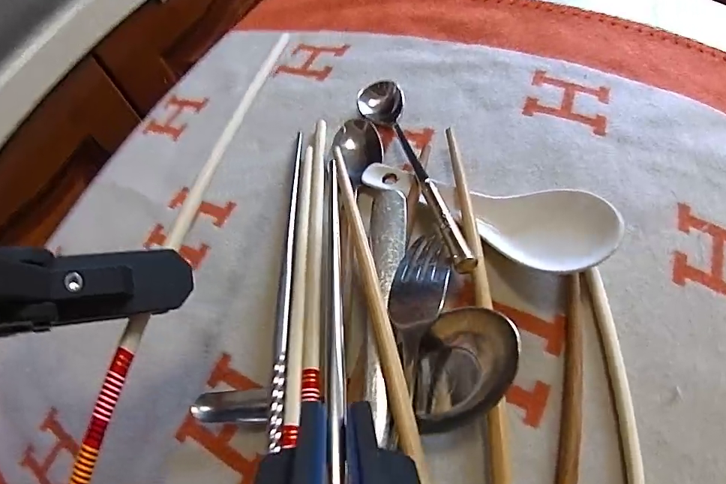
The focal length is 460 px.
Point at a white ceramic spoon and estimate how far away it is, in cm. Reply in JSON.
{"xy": [542, 229], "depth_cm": 16.5}
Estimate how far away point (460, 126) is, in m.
0.219
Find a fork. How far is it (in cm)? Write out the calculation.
Location: (421, 281)
Opposite edges: (388, 301), (435, 318)
Size in pixels = sqrt((435 - 388)^2 + (318 - 301)^2) = 50 px
True size ≈ 1.8 cm
Depth = focal length * true size / size in pixels = 460 * 1.8 / 50 = 16.6 cm
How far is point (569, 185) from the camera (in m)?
0.185
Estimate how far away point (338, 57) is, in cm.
28.0
